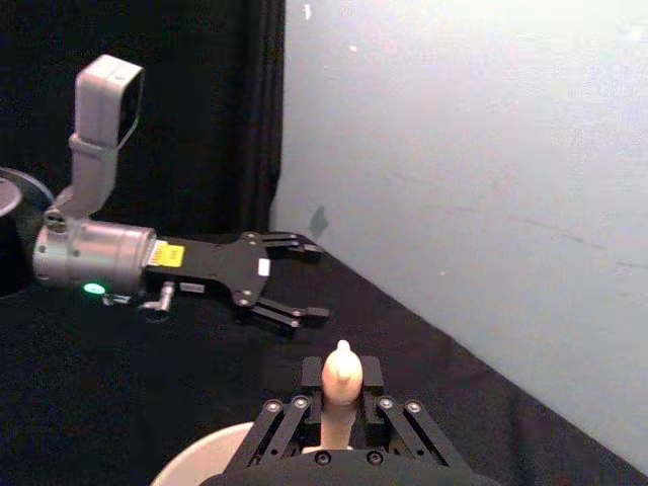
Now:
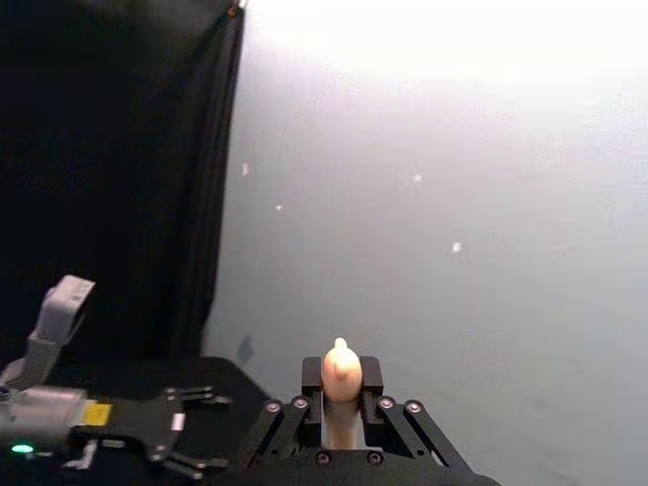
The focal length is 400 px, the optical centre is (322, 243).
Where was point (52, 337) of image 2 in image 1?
[97, 137]
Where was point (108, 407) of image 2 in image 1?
[182, 249]
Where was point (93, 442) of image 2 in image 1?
[169, 284]
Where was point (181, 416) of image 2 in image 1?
[267, 262]
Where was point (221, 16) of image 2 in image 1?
out of view
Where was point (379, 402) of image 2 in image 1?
on the gripper
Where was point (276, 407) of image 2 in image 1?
on the gripper
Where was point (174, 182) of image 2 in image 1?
[226, 38]
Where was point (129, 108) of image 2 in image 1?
out of view
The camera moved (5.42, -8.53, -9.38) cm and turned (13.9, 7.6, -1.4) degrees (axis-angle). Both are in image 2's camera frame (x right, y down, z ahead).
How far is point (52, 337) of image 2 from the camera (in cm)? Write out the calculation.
Same point in image 1: (97, 137)
Lens distortion: small
Without the rotation = (97, 137) rotated by (-13.9, -7.6, 1.4) degrees = (33, 225)
Parallax in y = 225 - 337 = -112 px
Pixels from centre = 225 - 243 = -18 px
Depth = (focal length * move down - pixels from centre * move ahead) / parallax = (400 * (-8.53) - (-18) * (-9.38)) / (-112) = (-3412 - 168.84) / (-112) = -3580.84 / (-112) = 32.0 cm
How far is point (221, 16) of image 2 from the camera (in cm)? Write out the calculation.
Same point in image 1: out of view, so can't triangulate
Depth by eye: about 102.6 cm
